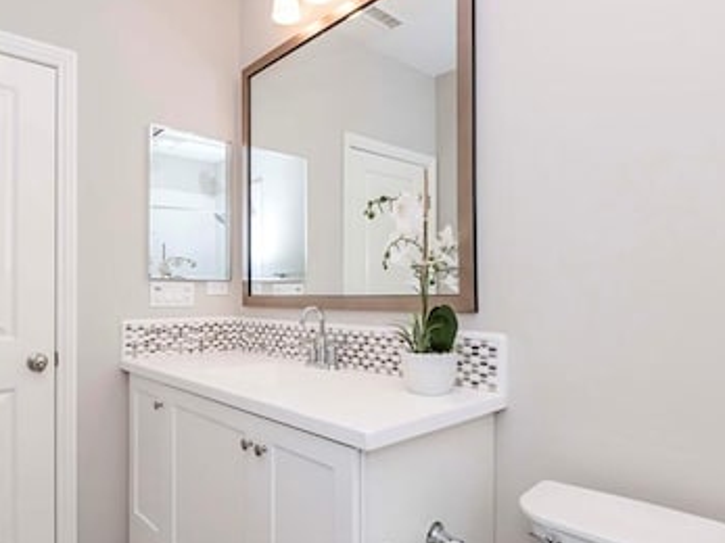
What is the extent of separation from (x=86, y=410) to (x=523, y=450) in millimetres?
1509

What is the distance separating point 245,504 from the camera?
1199mm

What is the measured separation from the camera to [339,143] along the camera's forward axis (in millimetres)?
1827

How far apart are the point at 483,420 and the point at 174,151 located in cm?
159

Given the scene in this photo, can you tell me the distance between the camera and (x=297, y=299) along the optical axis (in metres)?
1.94

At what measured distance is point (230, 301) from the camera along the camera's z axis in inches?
87.3

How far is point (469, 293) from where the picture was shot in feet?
4.55

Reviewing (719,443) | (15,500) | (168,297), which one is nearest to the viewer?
(719,443)

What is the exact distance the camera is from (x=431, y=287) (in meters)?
1.47

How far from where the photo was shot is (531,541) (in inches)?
50.0

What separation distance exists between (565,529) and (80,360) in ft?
5.34

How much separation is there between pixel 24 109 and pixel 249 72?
3.09ft

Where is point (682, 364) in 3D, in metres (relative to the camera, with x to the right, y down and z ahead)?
(0.64, 0.20, 1.10)

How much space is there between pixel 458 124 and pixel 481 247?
1.17 feet

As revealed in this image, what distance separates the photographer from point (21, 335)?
5.12 feet

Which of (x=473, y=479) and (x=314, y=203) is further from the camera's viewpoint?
(x=314, y=203)

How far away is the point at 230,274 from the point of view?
2218 millimetres

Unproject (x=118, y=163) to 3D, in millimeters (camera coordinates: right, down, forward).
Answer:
(-978, -423, 1834)

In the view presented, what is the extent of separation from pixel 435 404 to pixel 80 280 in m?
1.37

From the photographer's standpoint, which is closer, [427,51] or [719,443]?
[719,443]

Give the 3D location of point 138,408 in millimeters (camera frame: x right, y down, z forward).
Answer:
(-852, 518, 1724)

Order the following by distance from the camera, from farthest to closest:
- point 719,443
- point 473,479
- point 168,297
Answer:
point 168,297
point 473,479
point 719,443

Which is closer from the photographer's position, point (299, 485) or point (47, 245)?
point (299, 485)
